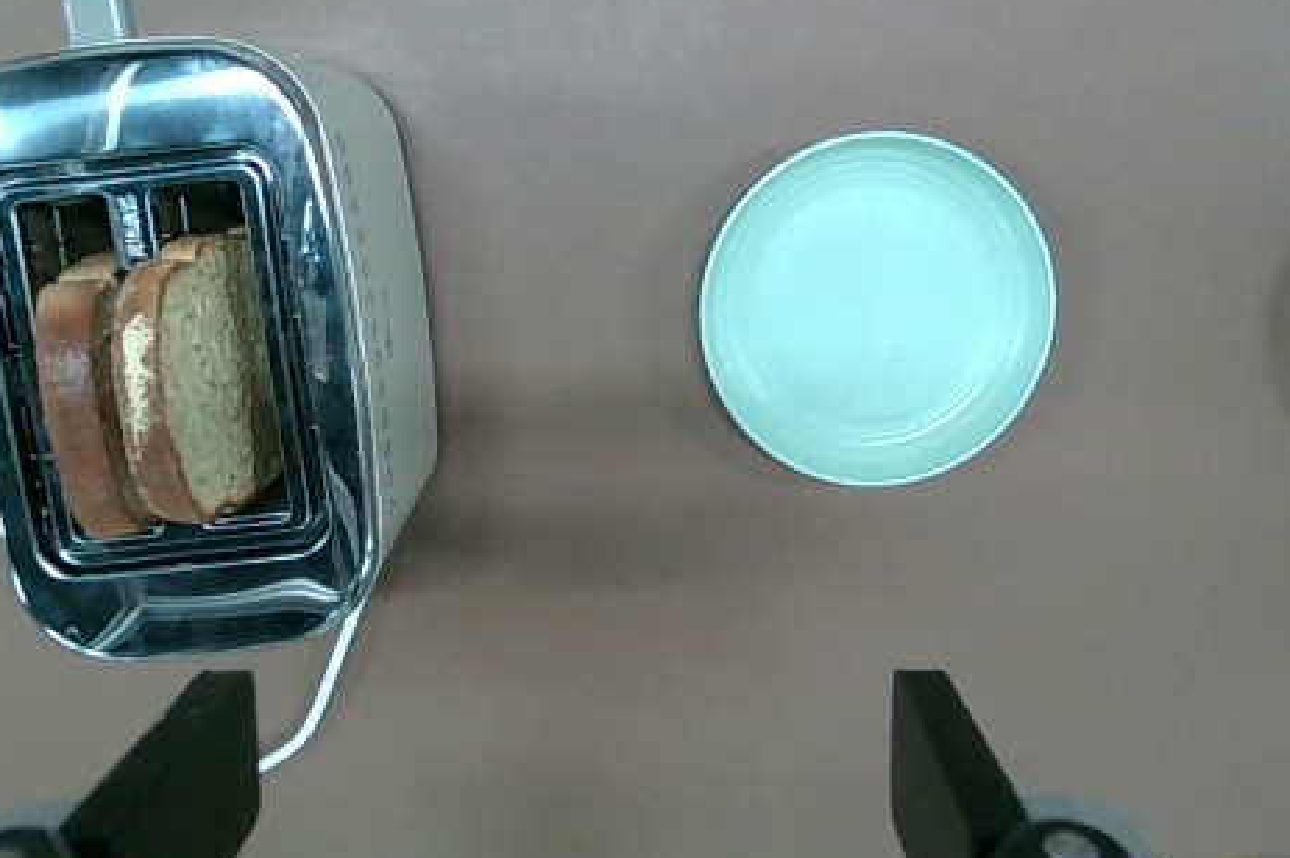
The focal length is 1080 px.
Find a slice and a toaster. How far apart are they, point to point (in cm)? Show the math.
Slice: at (188, 344), depth: about 39.6 cm
Toaster: at (121, 140), depth: about 40.9 cm
Difference in the image plane: about 8.3 cm
Depth difference = 40.9 - 39.6 = 1.3 cm
Total distance = sqrt(difference in the image plane^2 + depth difference^2) = sqrt(8.3^2 + 1.3^2) = 8.4 cm
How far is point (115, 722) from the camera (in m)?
0.634
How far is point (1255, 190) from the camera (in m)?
0.618
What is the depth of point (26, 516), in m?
0.427
